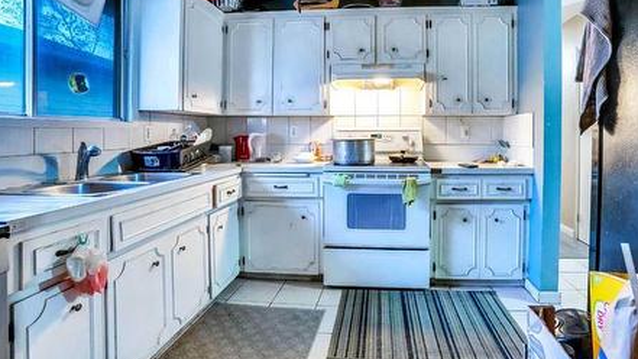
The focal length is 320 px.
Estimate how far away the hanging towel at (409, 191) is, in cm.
223.8
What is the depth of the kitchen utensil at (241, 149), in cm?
286.7
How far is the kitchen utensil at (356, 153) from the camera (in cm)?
241.8
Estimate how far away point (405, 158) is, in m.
2.590
